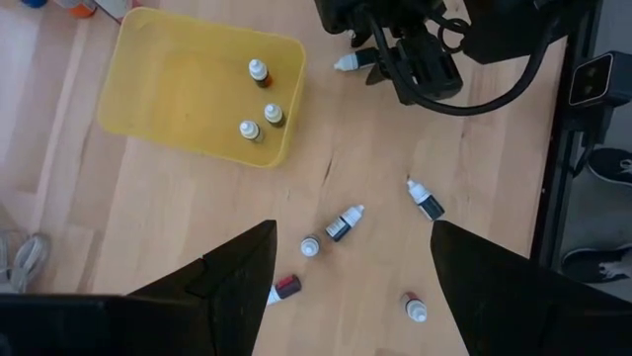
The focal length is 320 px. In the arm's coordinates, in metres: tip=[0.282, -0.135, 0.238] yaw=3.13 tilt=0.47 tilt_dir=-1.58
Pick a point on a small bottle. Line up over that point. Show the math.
Small bottle: at (337, 230)
Where the gripper would land: (330, 225)
Gap right in the image ≈ 0.007 m
Gap up in the image ≈ -0.006 m
Image right, in the arm's axes = (cos(yaw), sin(yaw)) = (cos(3.13), sin(3.13)) = (-1.000, 0.012)
Image up, in the arm's axes = (-sin(yaw), cos(yaw)) = (-0.012, -1.000)
Move = gap right × image right + gap up × image up = 0.007 × (-1.000, 0.012) + (-0.006) × (-0.012, -1.000) = (-0.007, 0.006) m
Target = tip + move = (0.282, -0.135) + (-0.007, 0.006) = (0.275, -0.129) m
Length of the move = √((-0.007)² + 0.006²) = 0.009 m
Lined up before the move (within 0.02 m)? 0.009 < 0.02, so yes
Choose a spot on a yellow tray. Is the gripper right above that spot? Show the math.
Yellow tray: at (181, 94)
Where the gripper would land: (330, 225)
Gap right in the image ≈ -0.174 m
Gap up in the image ≈ 0.152 m
Image right, in the arm's axes = (cos(yaw), sin(yaw)) = (cos(3.13), sin(3.13)) = (-1.000, 0.012)
Image up, in the arm's axes = (-sin(yaw), cos(yaw)) = (-0.012, -1.000)
Move = gap right × image right + gap up × image up = -0.174 × (-1.000, 0.012) + 0.152 × (-0.012, -1.000) = (0.172, -0.154) m
Target = tip + move = (0.282, -0.135) + (0.172, -0.154) = (0.454, -0.289) m
Length of the move = √(0.172² + (-0.154)²) = 0.231 m
Lined up (within 0.02 m)? 0.231 ≥ 0.02, so no
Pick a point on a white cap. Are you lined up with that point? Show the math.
White cap: at (258, 67)
Where the gripper would land: (330, 225)
Gap right in the image ≈ -0.073 m
Gap up in the image ≈ 0.160 m
Image right, in the arm's axes = (cos(yaw), sin(yaw)) = (cos(3.13), sin(3.13)) = (-1.000, 0.012)
Image up, in the arm's axes = (-sin(yaw), cos(yaw)) = (-0.012, -1.000)
Move = gap right × image right + gap up × image up = -0.073 × (-1.000, 0.012) + 0.160 × (-0.012, -1.000) = (0.071, -0.161) m
Target = tip + move = (0.282, -0.135) + (0.071, -0.161) = (0.353, -0.296) m
Length of the move = √(0.071² + (-0.161)²) = 0.176 m
Lined up (within 0.02 m)? 0.176 ≥ 0.02, so no
